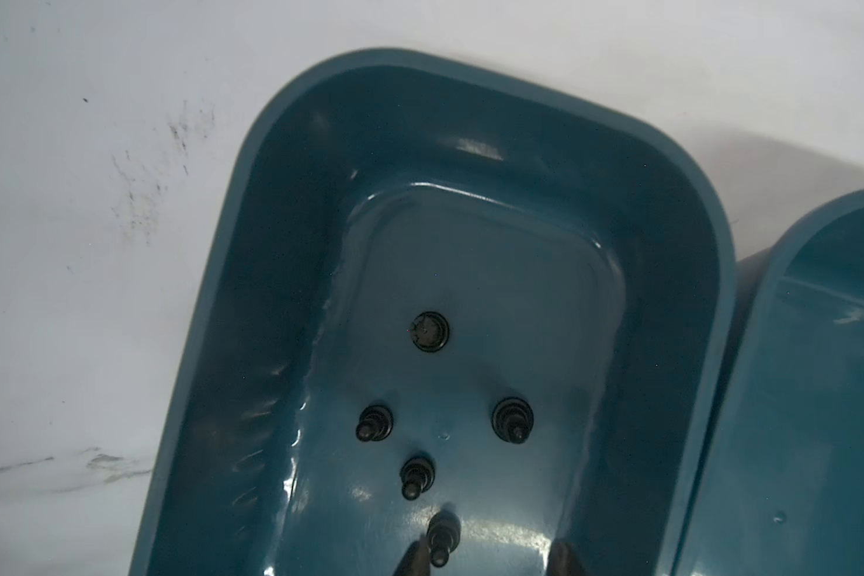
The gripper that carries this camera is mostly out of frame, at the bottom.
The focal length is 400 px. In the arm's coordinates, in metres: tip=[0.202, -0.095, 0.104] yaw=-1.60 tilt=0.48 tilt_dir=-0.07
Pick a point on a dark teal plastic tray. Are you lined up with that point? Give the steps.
Dark teal plastic tray: at (432, 183)
Where the gripper would land: (481, 458)
Gap right in the image ≈ -0.023 m
Gap up in the image ≈ 0.120 m
Image right, in the arm's axes = (cos(yaw), sin(yaw)) = (cos(-1.60), sin(-1.60)) = (-0.029, -1.000)
Image up, in the arm's axes = (-sin(yaw), cos(yaw)) = (1.000, -0.029)
Move = gap right × image right + gap up × image up = -0.023 × (-0.029, -1.000) + 0.120 × (1.000, -0.029) = (0.121, 0.020) m
New position = tip + move = (0.202, -0.095) + (0.121, 0.020) = (0.323, -0.075) m
Distance to move = √(0.121² + 0.020²) = 0.123 m
Lined up (within 0.02 m)? 0.123 ≥ 0.02, so no
